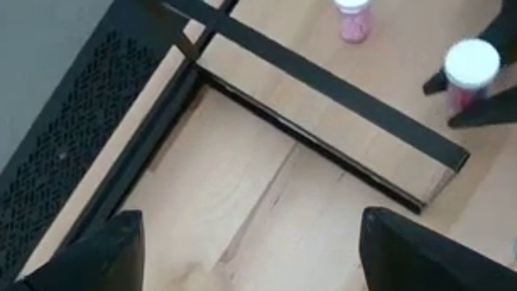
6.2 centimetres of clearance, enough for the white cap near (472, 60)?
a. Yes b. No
a.
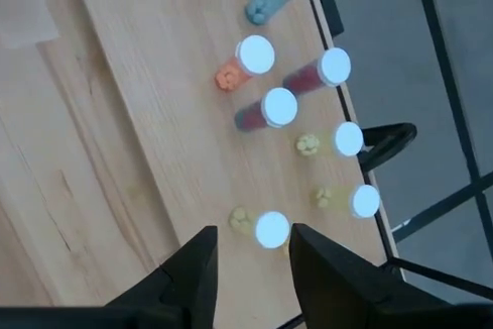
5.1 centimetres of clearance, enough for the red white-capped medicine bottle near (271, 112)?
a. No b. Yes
b.
